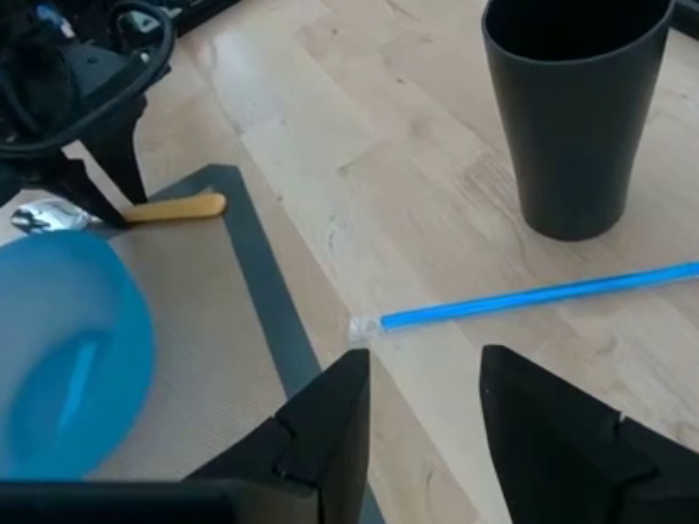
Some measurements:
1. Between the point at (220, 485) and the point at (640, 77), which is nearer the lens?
The point at (220, 485)
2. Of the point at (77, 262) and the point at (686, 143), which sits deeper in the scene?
The point at (77, 262)
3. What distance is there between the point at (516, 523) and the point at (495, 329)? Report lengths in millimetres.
~217 mm
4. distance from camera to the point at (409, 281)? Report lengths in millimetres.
~332 mm
